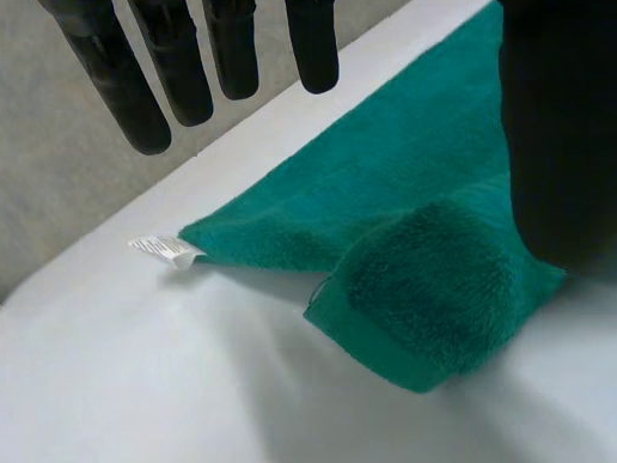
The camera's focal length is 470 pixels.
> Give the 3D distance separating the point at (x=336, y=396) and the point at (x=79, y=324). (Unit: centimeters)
I get 30.7 cm.
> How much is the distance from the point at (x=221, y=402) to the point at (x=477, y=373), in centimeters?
Around 13.6 cm.
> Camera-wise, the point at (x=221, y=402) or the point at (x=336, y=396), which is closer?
the point at (x=336, y=396)
